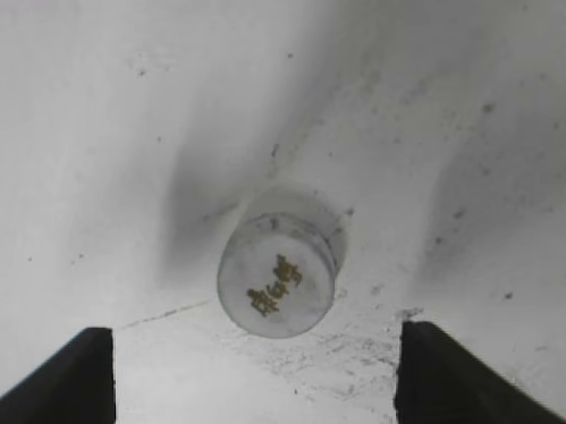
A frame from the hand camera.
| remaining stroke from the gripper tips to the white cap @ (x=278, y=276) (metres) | 0.024 |
